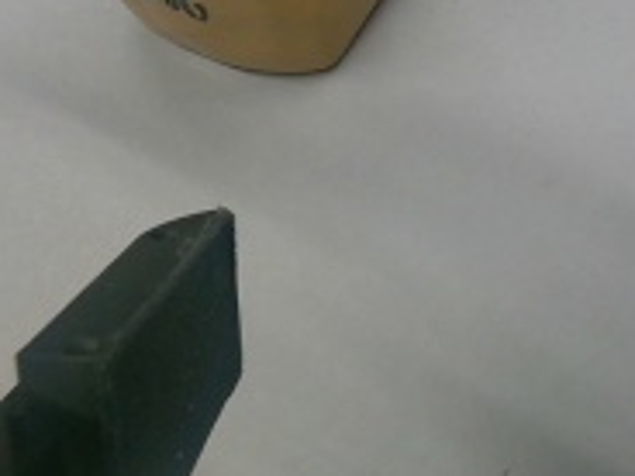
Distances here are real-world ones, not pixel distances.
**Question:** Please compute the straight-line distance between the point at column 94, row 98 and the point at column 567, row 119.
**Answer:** 5.1 inches

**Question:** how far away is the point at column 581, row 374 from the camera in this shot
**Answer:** 5.7 inches

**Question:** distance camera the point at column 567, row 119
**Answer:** 6.7 inches

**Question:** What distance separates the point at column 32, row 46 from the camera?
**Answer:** 9.4 inches

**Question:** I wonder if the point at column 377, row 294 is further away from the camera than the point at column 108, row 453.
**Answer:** yep

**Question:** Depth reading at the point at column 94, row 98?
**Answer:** 8.7 inches

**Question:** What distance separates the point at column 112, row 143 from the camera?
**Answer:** 8.3 inches

